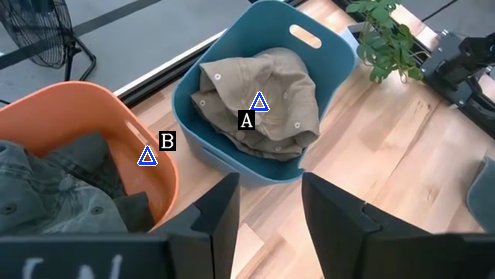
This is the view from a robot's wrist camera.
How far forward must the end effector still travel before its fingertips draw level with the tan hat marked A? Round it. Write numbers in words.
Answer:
twenty-five centimetres
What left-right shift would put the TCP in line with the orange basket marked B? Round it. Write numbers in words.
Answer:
fifteen centimetres left
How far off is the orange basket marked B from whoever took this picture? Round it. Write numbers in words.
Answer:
thirty-three centimetres
